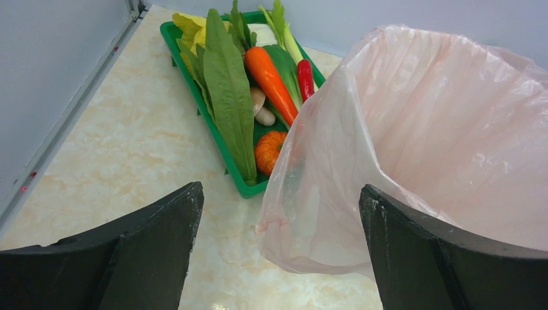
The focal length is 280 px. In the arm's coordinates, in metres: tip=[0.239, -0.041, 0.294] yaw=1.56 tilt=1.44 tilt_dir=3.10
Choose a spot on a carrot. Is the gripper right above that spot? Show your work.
Carrot: at (257, 59)
Spot straight below the gripper: (231, 276)
Gap right in the image ≈ 0.004 m
Gap up in the image ≈ 0.316 m
Image right, in the arm's axes = (cos(yaw), sin(yaw)) = (cos(1.56), sin(1.56)) = (0.011, 1.000)
Image up, in the arm's axes = (-sin(yaw), cos(yaw)) = (-1.000, 0.011)
Move = gap right × image right + gap up × image up = 0.004 × (0.011, 1.000) + 0.316 × (-1.000, 0.011) = (-0.316, 0.007) m
Target = tip + move = (0.239, -0.041) + (-0.316, 0.007) = (-0.077, -0.034) m
Length of the move = √((-0.316)² + 0.007²) = 0.316 m
Lined up (within 0.02 m)? 0.316 ≥ 0.02, so no
